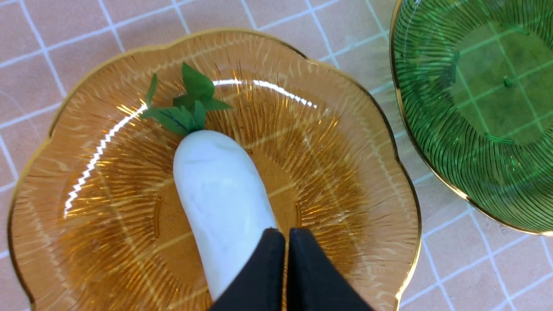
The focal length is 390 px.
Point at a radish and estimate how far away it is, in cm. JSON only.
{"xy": [221, 191], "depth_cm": 22.7}
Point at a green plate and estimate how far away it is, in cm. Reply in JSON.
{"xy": [471, 52], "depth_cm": 33.7}
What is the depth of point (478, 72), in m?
0.336
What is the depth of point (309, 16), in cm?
31.5
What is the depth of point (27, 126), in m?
0.265
